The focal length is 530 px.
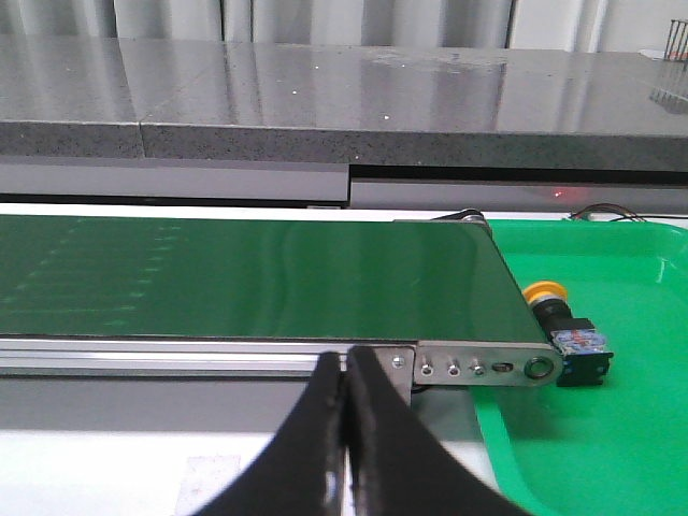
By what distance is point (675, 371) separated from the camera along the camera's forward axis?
0.380 meters

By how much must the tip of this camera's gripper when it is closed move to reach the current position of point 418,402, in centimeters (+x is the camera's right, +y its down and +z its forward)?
(4.9, 7.2, 23.6)

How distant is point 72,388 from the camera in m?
0.359

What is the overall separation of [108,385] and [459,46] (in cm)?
106.8

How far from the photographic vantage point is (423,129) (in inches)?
22.83

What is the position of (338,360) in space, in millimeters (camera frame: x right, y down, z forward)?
(-1, 23, 107)

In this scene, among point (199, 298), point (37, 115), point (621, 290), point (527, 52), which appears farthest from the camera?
point (527, 52)

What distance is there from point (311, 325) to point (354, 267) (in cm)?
7.1

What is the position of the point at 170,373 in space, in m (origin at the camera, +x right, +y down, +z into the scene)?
(-0.099, 0.074, 0.308)

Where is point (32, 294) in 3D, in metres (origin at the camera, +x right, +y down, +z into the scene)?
(-0.190, 0.030, 0.330)

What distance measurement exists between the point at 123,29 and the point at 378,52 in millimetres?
553

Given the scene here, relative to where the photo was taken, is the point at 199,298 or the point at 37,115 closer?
the point at 199,298

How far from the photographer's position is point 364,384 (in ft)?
0.310

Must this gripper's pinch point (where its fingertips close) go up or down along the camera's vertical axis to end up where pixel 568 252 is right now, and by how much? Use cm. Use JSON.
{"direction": "up", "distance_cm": 2.5}

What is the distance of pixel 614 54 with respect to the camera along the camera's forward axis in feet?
3.696

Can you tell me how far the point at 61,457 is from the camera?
0.310 meters

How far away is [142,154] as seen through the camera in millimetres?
582

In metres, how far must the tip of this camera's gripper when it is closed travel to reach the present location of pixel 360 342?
0.184

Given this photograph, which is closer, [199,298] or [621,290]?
[199,298]

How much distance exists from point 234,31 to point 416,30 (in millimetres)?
394

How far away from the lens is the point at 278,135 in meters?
0.573

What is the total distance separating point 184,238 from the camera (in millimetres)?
399

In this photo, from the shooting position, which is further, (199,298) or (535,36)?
(535,36)

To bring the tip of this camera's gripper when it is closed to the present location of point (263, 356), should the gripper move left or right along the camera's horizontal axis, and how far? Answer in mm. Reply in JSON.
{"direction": "left", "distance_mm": 46}

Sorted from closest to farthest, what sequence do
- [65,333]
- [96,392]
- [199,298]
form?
[65,333]
[199,298]
[96,392]

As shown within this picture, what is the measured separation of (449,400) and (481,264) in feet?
0.313

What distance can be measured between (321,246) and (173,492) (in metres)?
0.184
